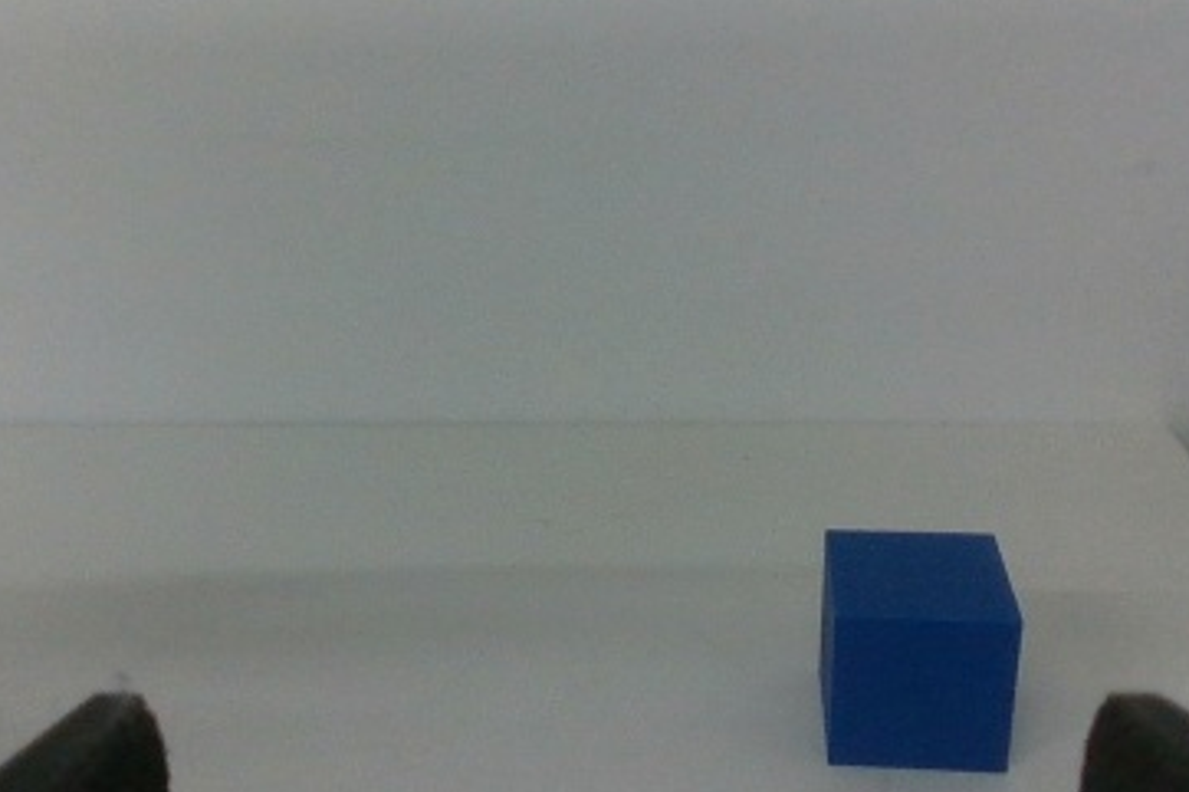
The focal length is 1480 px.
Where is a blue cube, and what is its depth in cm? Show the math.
Location: (918, 603)
Endpoints: (914, 768), (925, 535)
Apparent size = sqrt((925 - 914)^2 + (768 - 535)^2) = 233 px
Physical size ≈ 6.9 cm
Depth = focal length * physical size / apparent size = 1480 * 6.9 / 233 = 43.8 cm
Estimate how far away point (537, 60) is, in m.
0.607
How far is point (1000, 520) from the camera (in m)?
0.569
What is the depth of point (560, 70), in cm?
60.8
